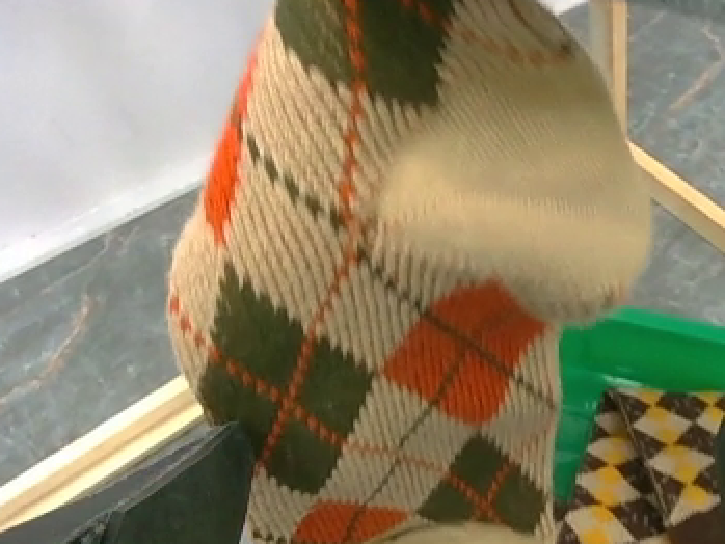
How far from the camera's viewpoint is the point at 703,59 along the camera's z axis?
2.181 feet

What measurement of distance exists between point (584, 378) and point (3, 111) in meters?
0.457

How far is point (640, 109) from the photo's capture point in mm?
644

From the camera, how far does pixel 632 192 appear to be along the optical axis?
12.4cm

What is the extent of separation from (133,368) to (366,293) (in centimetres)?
50.5

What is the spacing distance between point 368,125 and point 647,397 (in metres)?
0.361

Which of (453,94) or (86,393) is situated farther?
(86,393)

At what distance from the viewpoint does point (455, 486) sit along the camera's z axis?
0.158 m

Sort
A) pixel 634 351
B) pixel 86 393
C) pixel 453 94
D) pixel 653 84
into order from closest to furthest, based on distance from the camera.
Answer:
pixel 453 94 < pixel 634 351 < pixel 86 393 < pixel 653 84

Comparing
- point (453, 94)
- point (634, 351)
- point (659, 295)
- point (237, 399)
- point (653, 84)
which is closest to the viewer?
point (453, 94)

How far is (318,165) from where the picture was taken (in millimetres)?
118

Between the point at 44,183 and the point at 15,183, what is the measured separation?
0.020m

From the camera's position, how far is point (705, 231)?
540mm

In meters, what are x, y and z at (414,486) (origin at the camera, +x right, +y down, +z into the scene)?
(0.010, 0.042, 0.155)

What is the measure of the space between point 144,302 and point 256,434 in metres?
0.515

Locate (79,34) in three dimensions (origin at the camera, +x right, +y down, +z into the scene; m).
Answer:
(-0.196, -0.167, 0.627)

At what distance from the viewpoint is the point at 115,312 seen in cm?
64.0

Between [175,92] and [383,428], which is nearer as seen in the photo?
[383,428]

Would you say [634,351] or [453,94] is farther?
[634,351]

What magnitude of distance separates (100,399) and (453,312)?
506 mm

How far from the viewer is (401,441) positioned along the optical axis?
0.482 feet

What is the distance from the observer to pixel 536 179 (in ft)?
0.391

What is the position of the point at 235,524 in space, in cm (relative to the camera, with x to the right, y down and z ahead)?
(-2.2, 4.4, 14.3)
